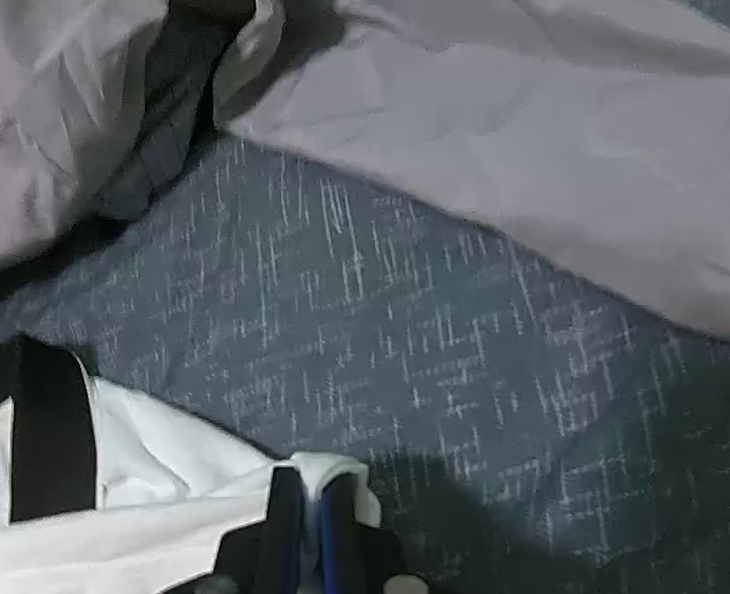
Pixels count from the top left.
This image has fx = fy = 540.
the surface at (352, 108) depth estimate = 21 cm
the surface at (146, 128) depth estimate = 24 cm
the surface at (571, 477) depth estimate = 13 cm
